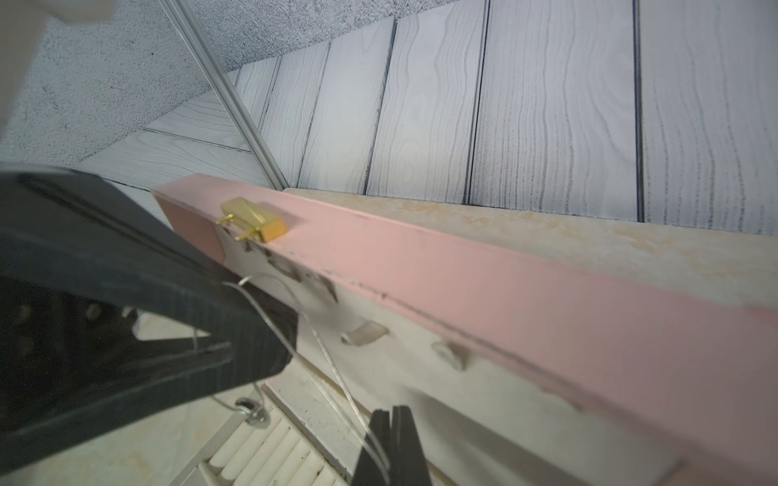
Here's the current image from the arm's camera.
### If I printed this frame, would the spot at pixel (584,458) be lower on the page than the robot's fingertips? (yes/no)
yes

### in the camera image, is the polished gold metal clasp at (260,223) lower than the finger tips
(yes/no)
no

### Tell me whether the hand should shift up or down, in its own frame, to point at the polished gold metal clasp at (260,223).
up

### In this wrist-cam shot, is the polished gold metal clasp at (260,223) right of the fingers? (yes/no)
no

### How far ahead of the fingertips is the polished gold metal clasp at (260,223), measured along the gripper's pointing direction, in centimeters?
1.5 cm

